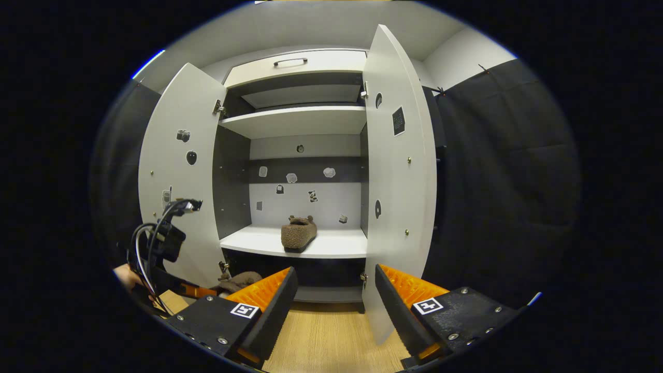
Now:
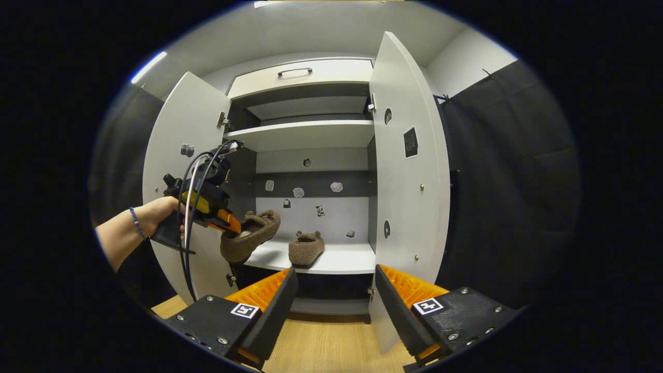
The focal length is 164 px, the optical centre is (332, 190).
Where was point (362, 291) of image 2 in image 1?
[355, 278]
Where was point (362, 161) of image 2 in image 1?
[355, 148]
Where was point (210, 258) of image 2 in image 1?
[202, 245]
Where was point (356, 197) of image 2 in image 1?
[348, 183]
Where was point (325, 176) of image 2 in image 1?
[318, 162]
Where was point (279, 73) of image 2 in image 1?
[275, 63]
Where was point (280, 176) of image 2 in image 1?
[274, 162]
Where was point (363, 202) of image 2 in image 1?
[356, 188]
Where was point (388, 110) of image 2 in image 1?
[378, 95]
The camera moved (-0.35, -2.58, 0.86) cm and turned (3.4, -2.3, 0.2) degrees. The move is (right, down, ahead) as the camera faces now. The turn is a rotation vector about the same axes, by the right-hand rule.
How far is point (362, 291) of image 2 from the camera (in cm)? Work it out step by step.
Match in image 1: (355, 278)
Lens distortion: too large to triangulate
Estimated depth: about 50.6 cm
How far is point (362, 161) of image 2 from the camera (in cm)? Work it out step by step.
Match in image 1: (355, 148)
Lens distortion: too large to triangulate
Estimated depth: about 68.1 cm
